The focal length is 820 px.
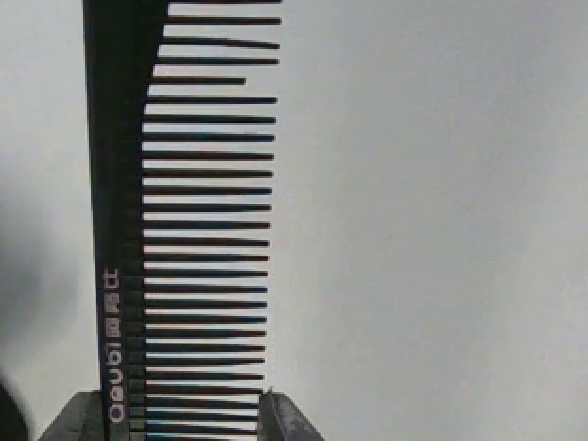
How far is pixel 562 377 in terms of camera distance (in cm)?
24.3

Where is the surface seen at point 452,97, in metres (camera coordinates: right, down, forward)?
(0.039, -0.031, 0.219)

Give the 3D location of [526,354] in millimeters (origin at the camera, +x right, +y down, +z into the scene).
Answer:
(66, 39, 241)

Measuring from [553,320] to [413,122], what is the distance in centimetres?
7.0

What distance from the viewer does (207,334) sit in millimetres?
137

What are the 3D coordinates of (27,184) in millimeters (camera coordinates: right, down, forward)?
(-77, -10, 229)

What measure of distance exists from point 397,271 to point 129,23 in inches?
5.31

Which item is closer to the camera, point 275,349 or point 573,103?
point 573,103

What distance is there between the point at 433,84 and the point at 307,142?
0.115 feet

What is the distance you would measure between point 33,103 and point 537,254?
144 millimetres

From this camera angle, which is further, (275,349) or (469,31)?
(275,349)

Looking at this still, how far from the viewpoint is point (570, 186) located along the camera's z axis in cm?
22.5

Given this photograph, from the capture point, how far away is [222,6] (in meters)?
0.118

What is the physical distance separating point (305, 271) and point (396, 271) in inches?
1.00

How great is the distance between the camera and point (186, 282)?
0.436 ft

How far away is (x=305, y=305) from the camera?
0.238 meters

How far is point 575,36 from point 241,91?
0.120 m

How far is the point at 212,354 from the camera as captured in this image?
0.453ft

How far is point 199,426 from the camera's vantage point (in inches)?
5.62

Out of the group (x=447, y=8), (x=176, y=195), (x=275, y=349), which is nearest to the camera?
(x=176, y=195)

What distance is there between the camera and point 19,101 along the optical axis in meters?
0.221

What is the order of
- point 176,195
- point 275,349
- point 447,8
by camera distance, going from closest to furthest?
point 176,195 → point 447,8 → point 275,349
